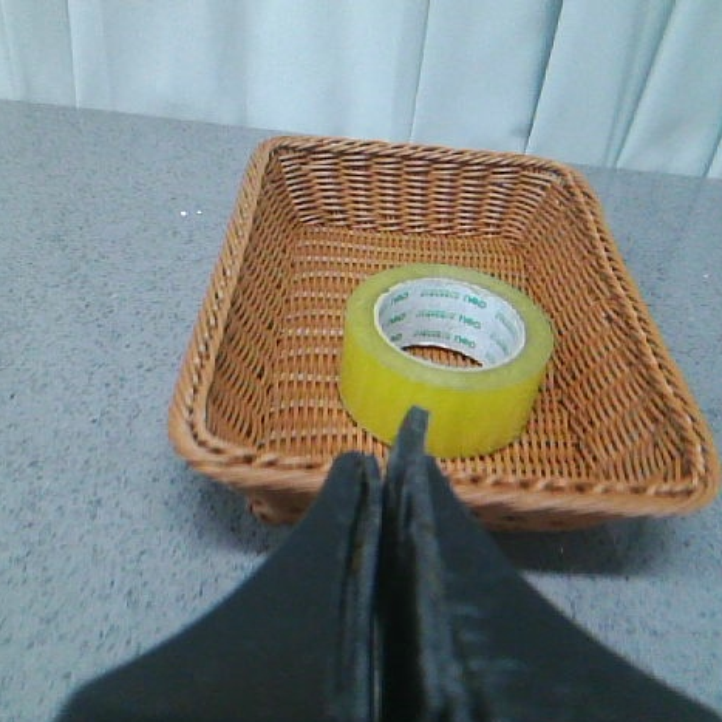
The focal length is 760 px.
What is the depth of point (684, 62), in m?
0.70
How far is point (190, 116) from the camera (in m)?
0.73
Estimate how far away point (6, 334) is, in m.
0.45
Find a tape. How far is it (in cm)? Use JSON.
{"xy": [461, 309], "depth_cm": 43.8}
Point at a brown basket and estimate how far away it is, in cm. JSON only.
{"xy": [616, 444], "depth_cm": 39.2}
